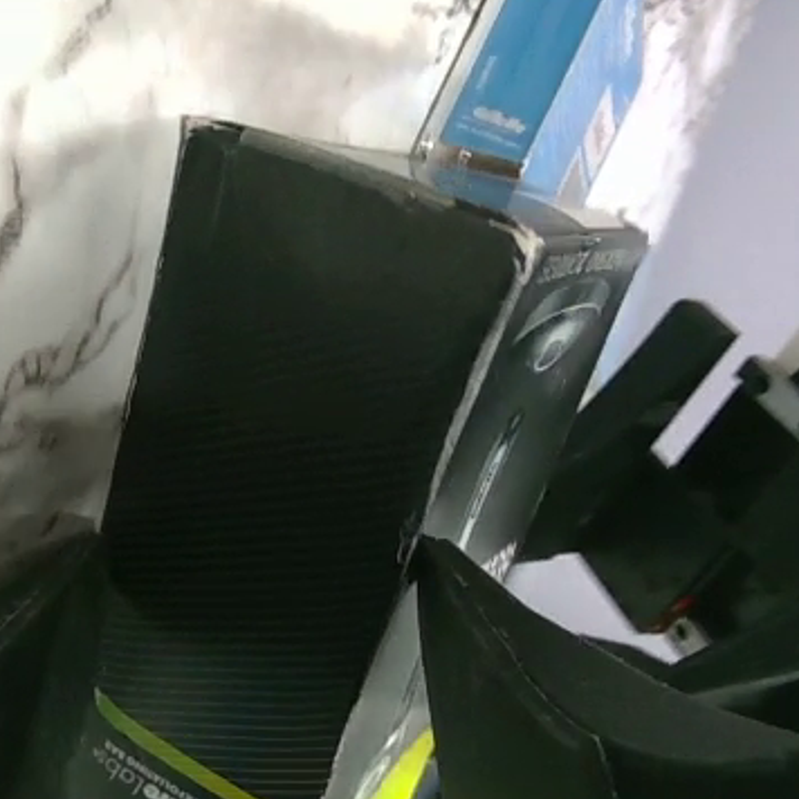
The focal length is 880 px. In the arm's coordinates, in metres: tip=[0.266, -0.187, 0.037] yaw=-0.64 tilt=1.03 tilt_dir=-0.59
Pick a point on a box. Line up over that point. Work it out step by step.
Box: pixel (544, 79)
Going straight down, the gripper lands at: (140, 494)
Gap right in the image ≈ 0.131 m
Gap up in the image ≈ 0.029 m
Image right, in the arm's axes = (cos(yaw), sin(yaw)) = (cos(-0.64), sin(-0.64)) = (0.802, -0.597)
Image up, in the arm's axes = (-sin(yaw), cos(yaw)) = (0.597, 0.802)
Move = gap right × image right + gap up × image up = 0.131 × (0.802, -0.597) + 0.029 × (0.597, 0.802) = (0.122, -0.055) m
Target = tip + move = (0.266, -0.187) + (0.122, -0.055) = (0.388, -0.242) m
Length of the move = √(0.122² + (-0.055)²) = 0.134 m
Lined up to begin with (within 0.02 m)? 0.134 ≥ 0.02, so no
